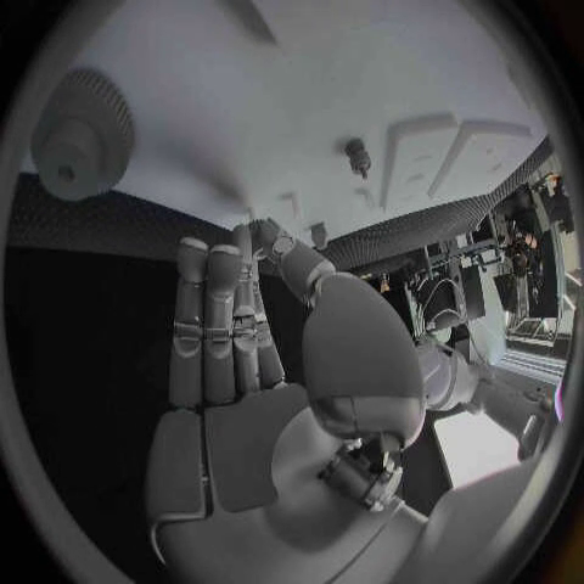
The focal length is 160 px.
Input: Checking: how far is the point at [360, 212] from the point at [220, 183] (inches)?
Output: 6.5 inches
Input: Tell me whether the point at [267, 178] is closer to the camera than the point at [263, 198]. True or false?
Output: True
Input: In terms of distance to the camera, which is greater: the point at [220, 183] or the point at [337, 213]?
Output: The point at [337, 213]
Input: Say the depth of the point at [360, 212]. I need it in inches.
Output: 7.4 inches
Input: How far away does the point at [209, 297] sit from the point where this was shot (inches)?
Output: 3.3 inches
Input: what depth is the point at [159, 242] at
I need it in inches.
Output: 6.1 inches
